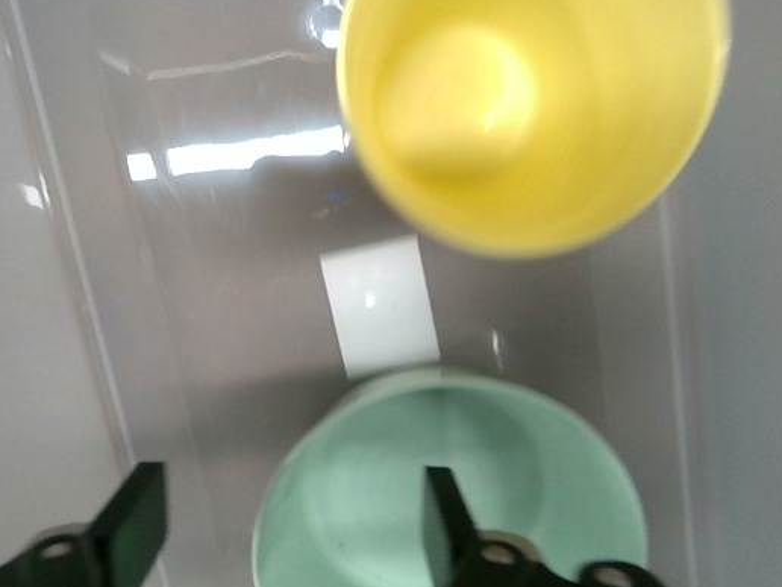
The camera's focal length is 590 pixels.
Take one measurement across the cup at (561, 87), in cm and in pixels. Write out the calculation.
Physical size ≈ 7.7 cm
Edges: (337, 87), (722, 87)
Size in the image = 722 − 337 = 385 px
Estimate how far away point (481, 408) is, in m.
0.220
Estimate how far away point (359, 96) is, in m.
0.130
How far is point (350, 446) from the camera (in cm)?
22.5
